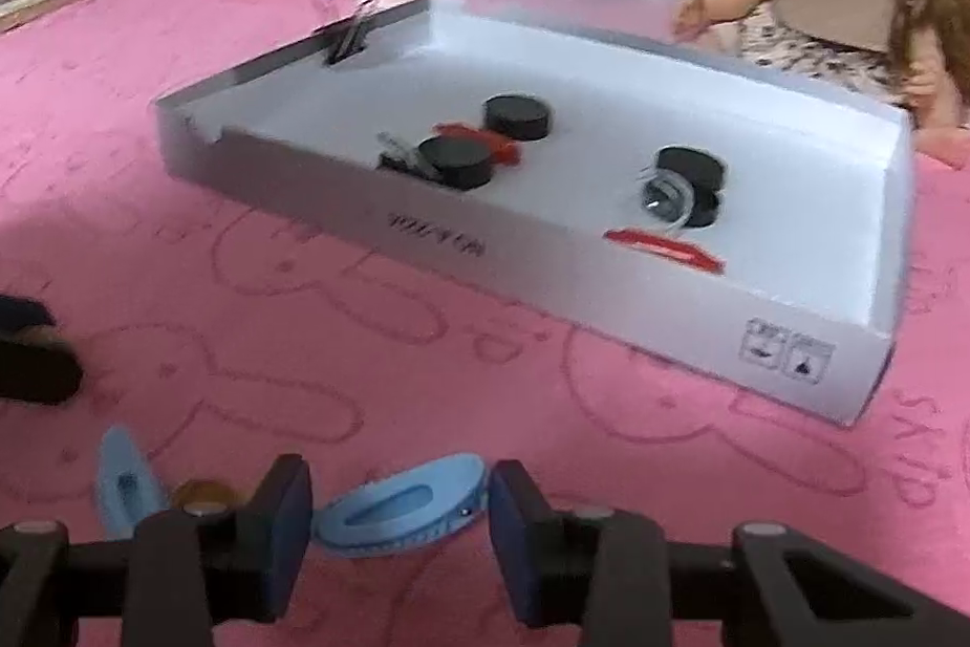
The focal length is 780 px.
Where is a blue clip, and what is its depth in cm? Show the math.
Pixel: (404, 511)
Opposite edges: (391, 477), (416, 548)
Apparent size = sqrt((416 - 391)^2 + (548 - 477)^2) = 75 px
Real size: about 1.4 cm
Depth = focal length * real size / apparent size = 780 * 1.4 / 75 = 14.6 cm
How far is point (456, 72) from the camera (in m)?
0.435
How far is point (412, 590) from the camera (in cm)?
17.3
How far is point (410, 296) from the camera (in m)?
0.264
